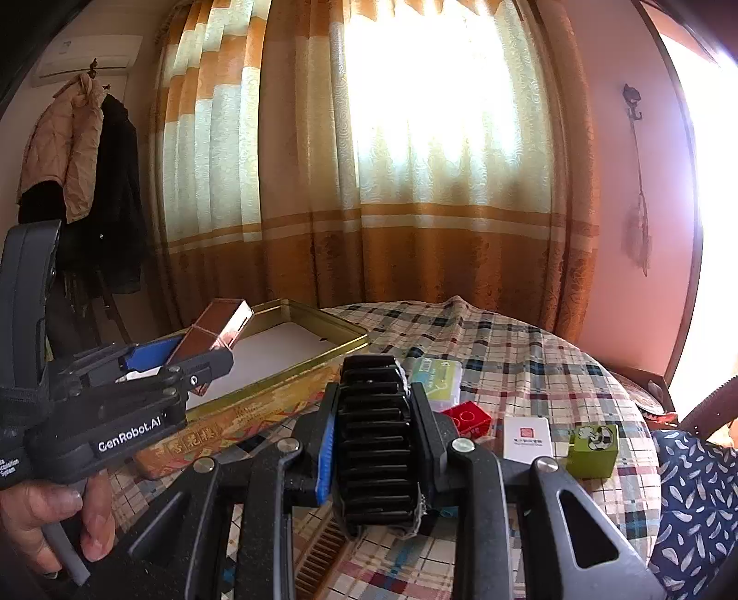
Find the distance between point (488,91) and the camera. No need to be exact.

508 millimetres

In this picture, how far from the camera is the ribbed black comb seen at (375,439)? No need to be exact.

89 millimetres

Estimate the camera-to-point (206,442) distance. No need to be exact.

194 millimetres

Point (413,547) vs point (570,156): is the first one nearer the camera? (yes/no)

yes

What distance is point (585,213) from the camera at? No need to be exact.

472 millimetres

